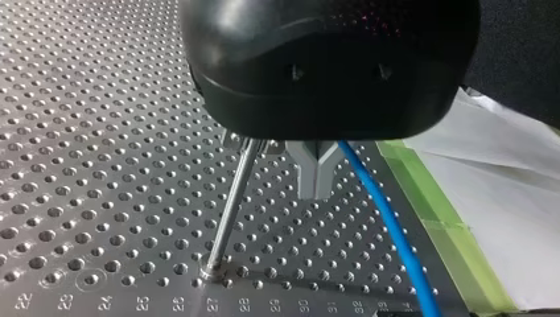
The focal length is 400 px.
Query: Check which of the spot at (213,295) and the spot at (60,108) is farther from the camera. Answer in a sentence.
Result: Looking at the spot at (213,295) and the spot at (60,108), the one further back is the spot at (60,108).
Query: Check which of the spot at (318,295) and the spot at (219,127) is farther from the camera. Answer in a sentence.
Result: Looking at the spot at (318,295) and the spot at (219,127), the one further back is the spot at (219,127).
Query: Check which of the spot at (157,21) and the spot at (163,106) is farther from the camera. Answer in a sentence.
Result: Looking at the spot at (157,21) and the spot at (163,106), the one further back is the spot at (157,21).
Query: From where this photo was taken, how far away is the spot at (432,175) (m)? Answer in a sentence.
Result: From where the picture was taken, the spot at (432,175) is about 0.442 m away.
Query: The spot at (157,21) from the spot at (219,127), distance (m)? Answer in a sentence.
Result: A straight line from the spot at (157,21) to the spot at (219,127) would be 0.235 m long.
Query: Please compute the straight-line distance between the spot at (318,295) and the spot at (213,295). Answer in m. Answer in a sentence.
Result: In the real scene, the spot at (318,295) and the spot at (213,295) are separated by 0.072 m, point to point.
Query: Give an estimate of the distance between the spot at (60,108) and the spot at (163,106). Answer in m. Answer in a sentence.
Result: From the spot at (60,108) to the spot at (163,106) it is 0.087 m.
